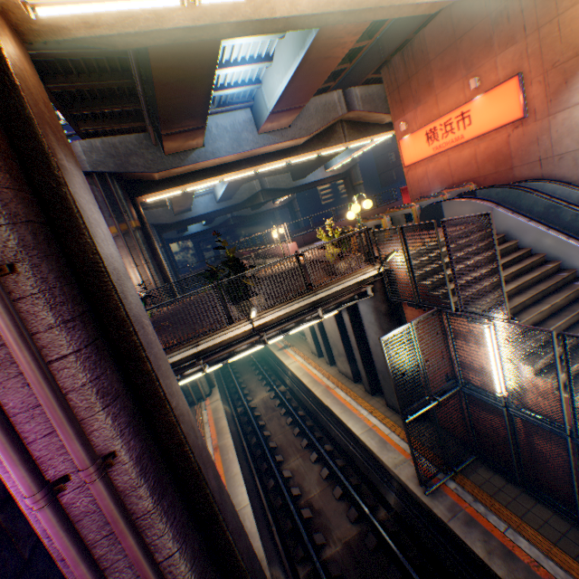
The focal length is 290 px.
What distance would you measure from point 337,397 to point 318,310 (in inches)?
267

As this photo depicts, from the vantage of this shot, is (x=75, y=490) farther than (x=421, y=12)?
No

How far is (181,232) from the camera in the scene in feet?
194

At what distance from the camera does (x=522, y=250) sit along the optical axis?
9234 mm

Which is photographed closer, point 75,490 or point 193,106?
point 75,490

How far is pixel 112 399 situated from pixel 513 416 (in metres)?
8.87

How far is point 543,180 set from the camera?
11.8m

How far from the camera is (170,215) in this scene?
1411 inches

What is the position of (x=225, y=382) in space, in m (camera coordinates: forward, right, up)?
(22.39, -4.93, -7.17)

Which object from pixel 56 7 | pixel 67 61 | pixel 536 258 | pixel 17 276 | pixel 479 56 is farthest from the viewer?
pixel 479 56

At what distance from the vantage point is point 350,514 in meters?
9.54

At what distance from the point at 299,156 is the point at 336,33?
9780 mm

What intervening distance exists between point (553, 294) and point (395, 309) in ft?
13.5

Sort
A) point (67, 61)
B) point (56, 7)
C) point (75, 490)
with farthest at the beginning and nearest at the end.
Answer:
point (67, 61), point (56, 7), point (75, 490)

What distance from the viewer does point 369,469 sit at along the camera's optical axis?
35.0ft

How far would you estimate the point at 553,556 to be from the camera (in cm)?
615

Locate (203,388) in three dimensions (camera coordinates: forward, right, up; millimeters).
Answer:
(17953, -5358, -6143)

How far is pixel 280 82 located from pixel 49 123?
11.3 m

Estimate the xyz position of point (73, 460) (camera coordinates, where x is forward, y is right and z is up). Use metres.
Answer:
(3.57, -2.66, -2.10)

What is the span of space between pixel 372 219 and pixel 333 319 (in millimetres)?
5016

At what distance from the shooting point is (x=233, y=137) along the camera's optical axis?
16.6m

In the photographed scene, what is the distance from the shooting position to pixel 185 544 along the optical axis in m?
4.25

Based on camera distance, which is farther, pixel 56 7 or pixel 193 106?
pixel 193 106
